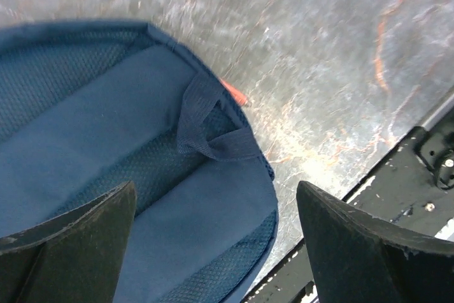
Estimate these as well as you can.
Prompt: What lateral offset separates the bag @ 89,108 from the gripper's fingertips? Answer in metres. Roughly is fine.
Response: 0.09 metres to the left.

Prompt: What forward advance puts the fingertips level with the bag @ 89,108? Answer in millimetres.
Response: 71 millimetres.

